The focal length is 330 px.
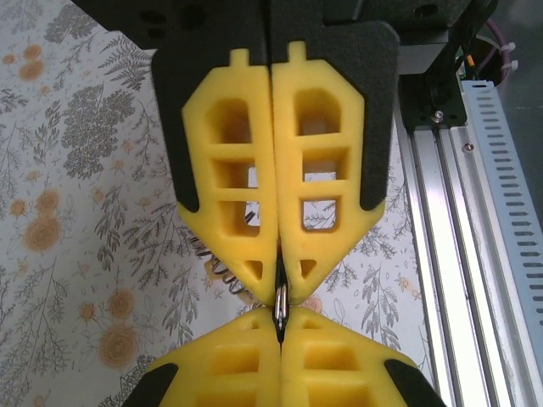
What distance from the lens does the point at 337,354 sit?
0.072 meters

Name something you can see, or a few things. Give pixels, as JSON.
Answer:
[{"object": "thin silvery keyring", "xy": [279, 310]}]

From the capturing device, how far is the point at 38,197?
1.366ft

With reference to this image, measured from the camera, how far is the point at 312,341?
0.072 m

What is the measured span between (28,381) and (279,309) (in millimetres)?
384

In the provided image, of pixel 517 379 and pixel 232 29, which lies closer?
pixel 232 29

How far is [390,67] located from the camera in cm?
6.7

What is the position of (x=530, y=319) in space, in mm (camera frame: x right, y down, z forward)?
(243, 109, 310)

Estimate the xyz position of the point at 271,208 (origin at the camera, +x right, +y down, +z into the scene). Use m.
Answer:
(-0.001, 0.001, 0.080)

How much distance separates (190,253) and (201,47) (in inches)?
12.60

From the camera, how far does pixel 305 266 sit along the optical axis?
0.089m

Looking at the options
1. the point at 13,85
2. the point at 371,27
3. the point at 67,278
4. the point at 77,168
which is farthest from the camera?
the point at 13,85

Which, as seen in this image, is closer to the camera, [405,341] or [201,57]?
[201,57]

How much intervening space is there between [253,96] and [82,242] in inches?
15.39

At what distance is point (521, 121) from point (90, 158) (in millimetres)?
540

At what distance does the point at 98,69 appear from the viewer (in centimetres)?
49.4

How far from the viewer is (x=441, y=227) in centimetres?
35.3

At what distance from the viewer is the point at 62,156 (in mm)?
438
